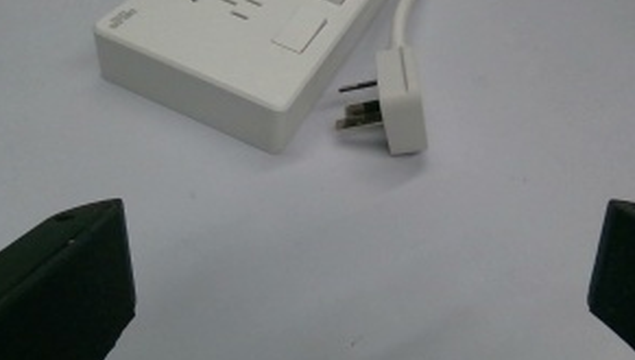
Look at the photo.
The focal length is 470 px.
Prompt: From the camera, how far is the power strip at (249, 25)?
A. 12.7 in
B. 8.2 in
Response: B.

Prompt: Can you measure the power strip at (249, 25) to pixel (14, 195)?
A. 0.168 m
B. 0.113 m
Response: B.

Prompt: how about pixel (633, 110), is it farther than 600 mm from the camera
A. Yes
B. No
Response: B.

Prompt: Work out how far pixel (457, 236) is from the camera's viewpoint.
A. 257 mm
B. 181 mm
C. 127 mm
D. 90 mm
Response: B.

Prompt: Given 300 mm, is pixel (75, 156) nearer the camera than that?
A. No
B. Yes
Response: B.

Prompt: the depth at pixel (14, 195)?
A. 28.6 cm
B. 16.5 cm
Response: B.

